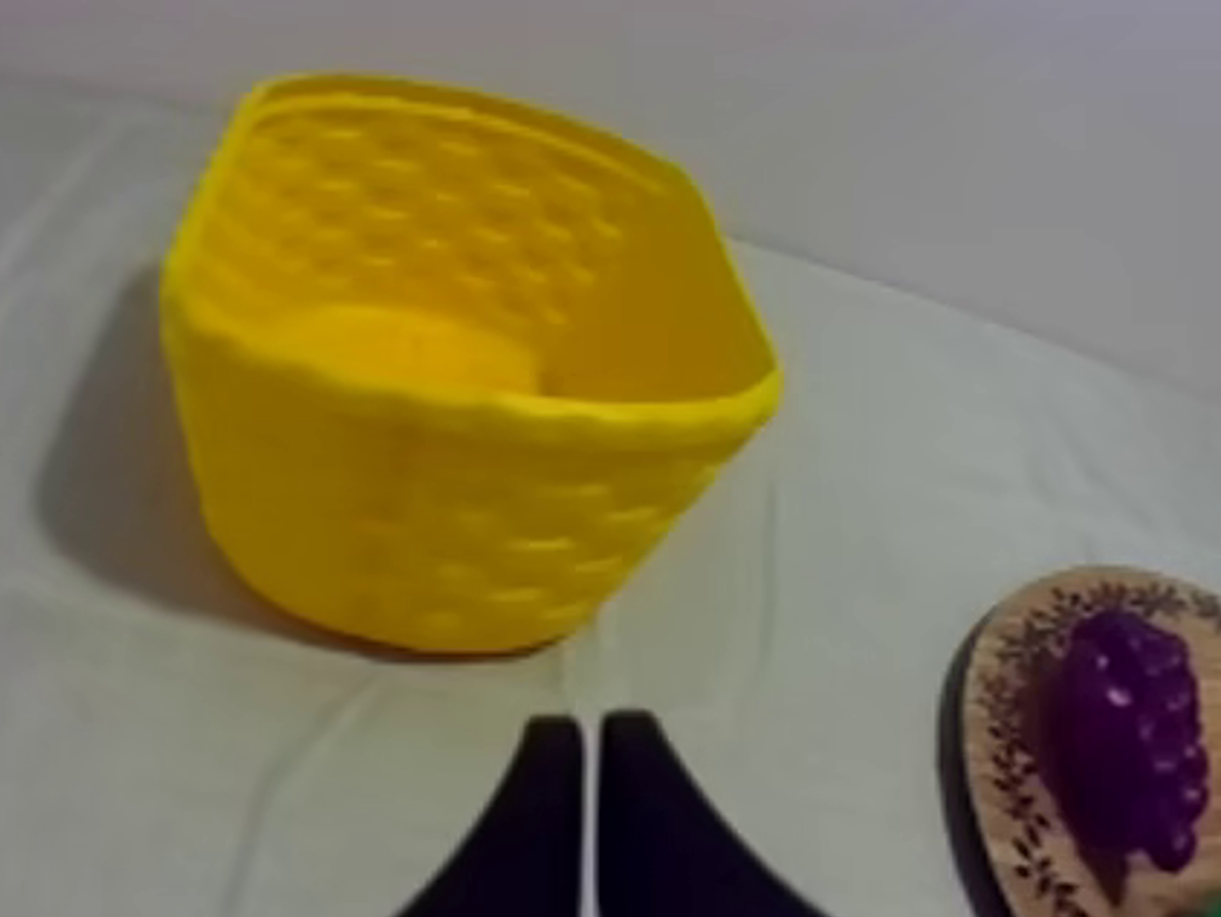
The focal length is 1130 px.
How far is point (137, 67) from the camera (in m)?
0.64
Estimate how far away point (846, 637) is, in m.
0.43
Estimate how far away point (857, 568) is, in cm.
47.2
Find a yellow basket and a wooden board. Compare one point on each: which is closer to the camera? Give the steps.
Yellow basket: pixel (470, 354), depth: about 50.1 cm
Wooden board: pixel (1106, 912), depth: about 34.8 cm
Depths: 34.8 < 50.1
Closer: wooden board
